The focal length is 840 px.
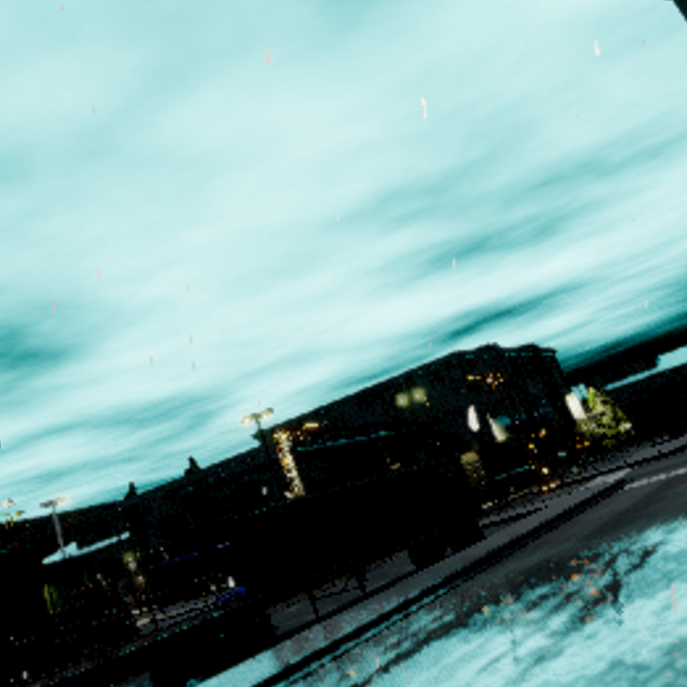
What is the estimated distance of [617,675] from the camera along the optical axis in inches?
527

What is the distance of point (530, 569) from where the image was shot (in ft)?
90.5

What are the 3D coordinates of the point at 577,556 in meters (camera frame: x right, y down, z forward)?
(5.86, 5.32, 27.25)

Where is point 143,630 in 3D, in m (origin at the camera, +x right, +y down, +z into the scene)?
(-13.45, 17.38, 57.03)

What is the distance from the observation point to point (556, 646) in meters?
16.3

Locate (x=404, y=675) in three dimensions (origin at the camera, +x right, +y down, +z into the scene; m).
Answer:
(0.72, 5.69, 17.71)

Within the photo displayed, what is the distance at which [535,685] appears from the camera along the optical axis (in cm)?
1408

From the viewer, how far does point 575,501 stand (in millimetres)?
46314

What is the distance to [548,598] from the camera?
21.4 m

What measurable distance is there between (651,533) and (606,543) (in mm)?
1337

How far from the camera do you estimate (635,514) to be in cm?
3400

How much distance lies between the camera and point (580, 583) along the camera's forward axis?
2230cm

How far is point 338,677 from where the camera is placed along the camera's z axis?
64.0 ft

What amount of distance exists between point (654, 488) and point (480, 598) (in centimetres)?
2071
